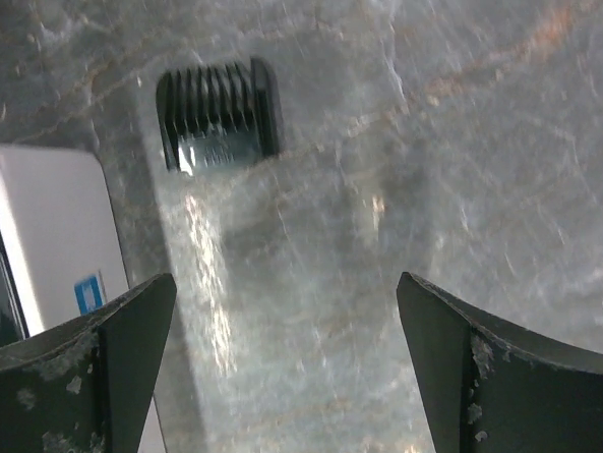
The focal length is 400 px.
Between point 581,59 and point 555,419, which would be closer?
point 555,419

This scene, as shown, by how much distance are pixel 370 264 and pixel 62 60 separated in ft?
0.55

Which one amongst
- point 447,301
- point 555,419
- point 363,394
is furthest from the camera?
point 363,394

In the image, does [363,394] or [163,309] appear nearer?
[163,309]

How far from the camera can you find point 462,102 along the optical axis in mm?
166

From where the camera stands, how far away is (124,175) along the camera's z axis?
7.16 inches

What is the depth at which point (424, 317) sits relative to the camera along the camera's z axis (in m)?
0.12

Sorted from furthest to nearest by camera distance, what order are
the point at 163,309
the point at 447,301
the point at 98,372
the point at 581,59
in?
the point at 581,59 → the point at 163,309 → the point at 447,301 → the point at 98,372

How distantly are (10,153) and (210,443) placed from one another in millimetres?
164

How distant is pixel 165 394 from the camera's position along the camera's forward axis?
20.1 centimetres

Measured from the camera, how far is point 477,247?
0.18 m

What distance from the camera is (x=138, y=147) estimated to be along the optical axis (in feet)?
0.59

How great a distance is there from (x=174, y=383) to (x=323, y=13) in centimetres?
18.6

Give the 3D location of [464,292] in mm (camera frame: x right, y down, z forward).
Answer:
(73, 30, 180)

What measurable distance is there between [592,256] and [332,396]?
133 mm

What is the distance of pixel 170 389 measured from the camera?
200 millimetres

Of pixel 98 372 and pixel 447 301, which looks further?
pixel 447 301

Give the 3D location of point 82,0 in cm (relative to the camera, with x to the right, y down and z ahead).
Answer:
(-9.5, -9.8, 16.9)

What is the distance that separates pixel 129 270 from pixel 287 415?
106 mm

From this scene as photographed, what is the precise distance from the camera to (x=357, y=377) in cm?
19.1

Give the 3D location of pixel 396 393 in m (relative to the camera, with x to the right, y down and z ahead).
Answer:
(0.045, 0.080, 0.191)

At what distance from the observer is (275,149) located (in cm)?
17.1
